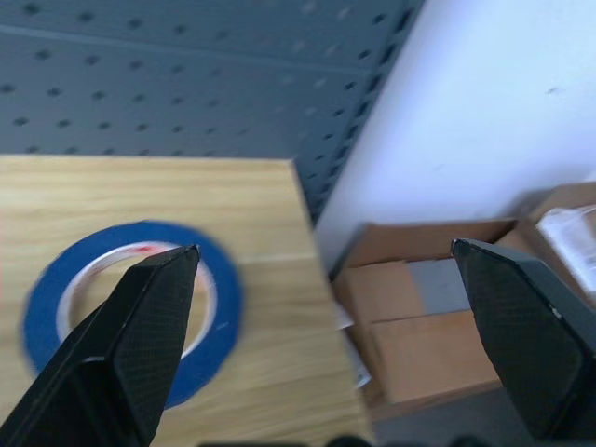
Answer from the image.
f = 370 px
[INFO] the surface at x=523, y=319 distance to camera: 7.4 cm
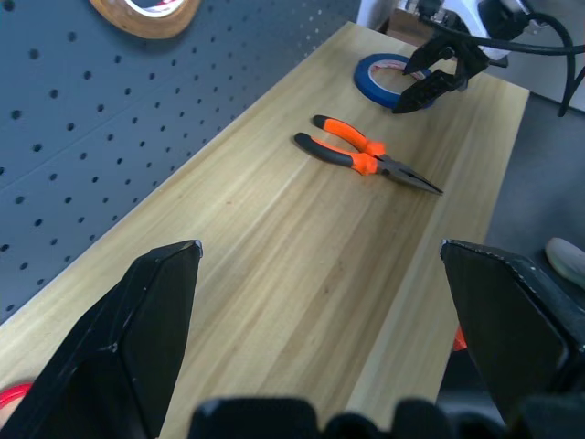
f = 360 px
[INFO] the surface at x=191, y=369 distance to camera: 25.1 cm
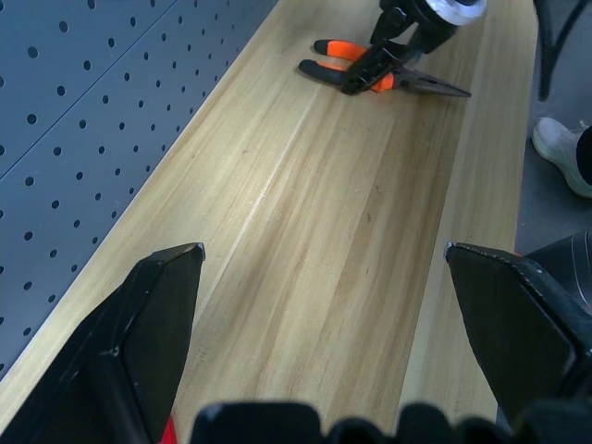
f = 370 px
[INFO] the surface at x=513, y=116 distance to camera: 33.2 cm
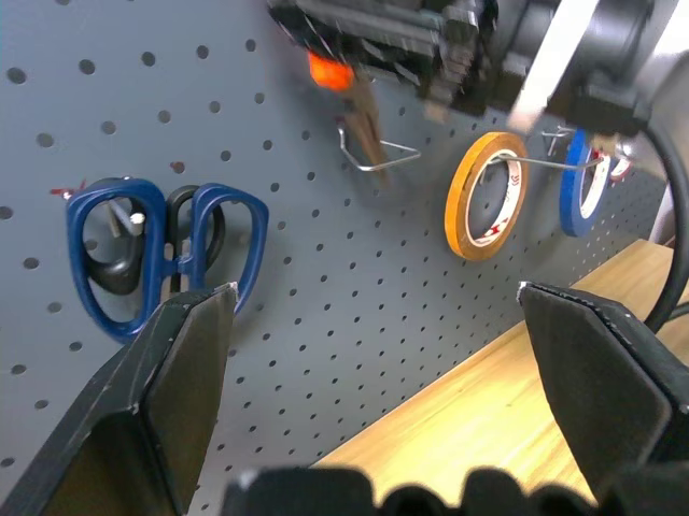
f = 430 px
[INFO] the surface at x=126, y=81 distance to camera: 17.5 cm
